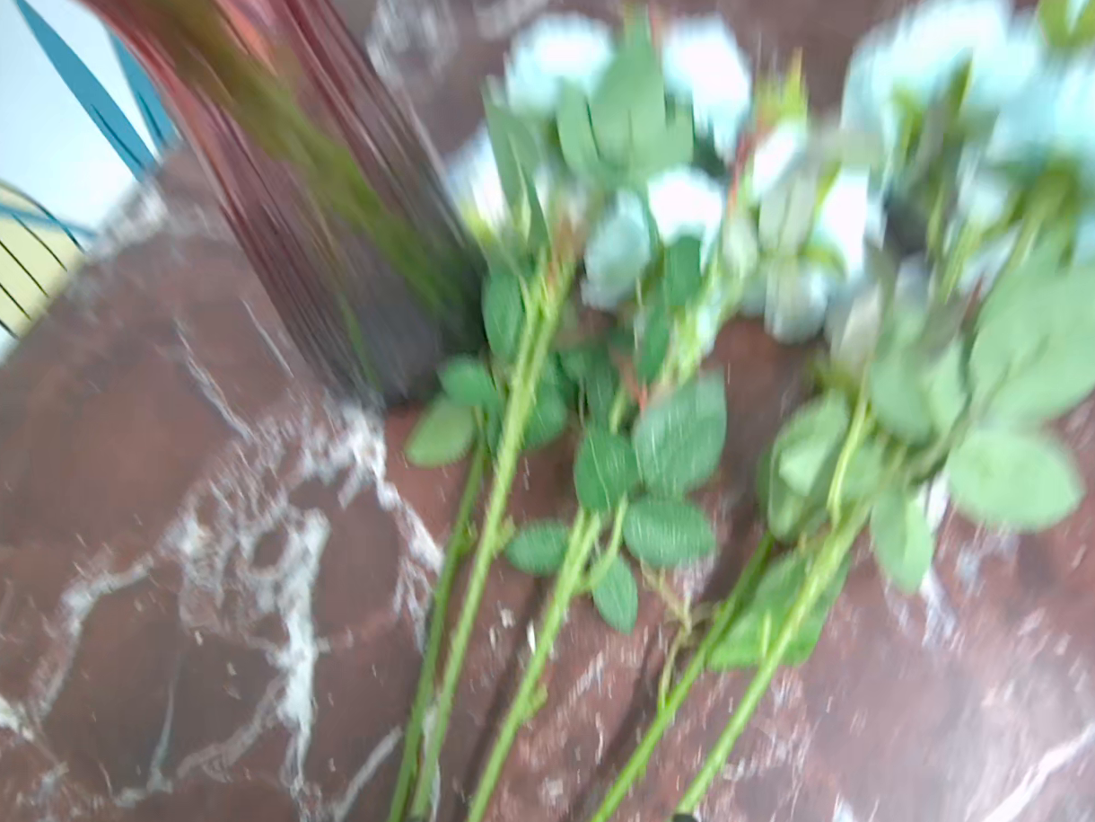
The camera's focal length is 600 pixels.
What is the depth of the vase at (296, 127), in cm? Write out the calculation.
Actual size ≈ 6.9 cm
Edges: (215, 185), (375, 71)
Size in the image = √((375 − 215)² + (185 − 71)²) = 196 px
Depth = focal length × actual size / size in the image = 600 × 6.9 / 196 = 21.1 cm
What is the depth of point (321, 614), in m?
0.293
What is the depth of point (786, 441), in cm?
23.0
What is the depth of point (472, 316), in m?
0.299
